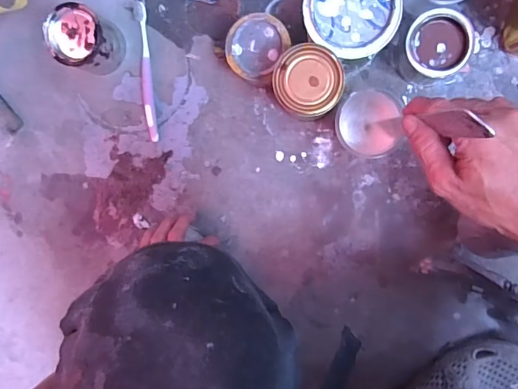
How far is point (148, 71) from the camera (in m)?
0.561
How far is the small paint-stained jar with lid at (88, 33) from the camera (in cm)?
53.3
